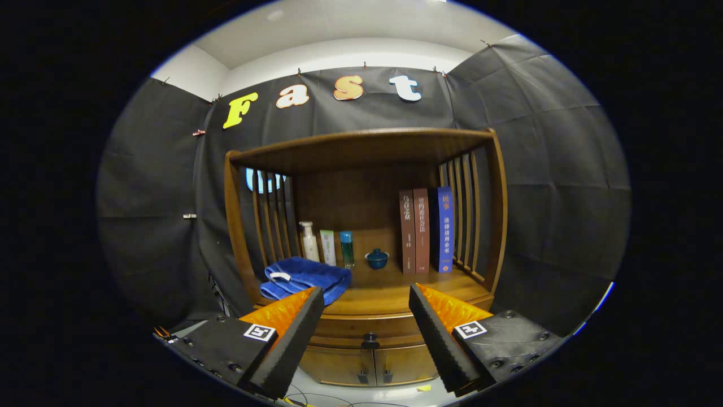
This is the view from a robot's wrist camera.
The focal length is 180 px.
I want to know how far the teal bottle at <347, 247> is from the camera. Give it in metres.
0.549 metres or so.
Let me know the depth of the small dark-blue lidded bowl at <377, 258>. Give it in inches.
Around 20.4 inches.
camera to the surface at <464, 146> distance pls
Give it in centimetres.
The camera is 34.0 centimetres from the surface at <464, 146>.
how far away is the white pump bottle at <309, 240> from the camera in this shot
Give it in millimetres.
The camera is 547 millimetres from the white pump bottle at <309, 240>.
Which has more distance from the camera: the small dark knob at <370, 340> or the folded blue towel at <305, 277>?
The folded blue towel sits farther back.
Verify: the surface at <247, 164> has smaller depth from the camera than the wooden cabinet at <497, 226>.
no
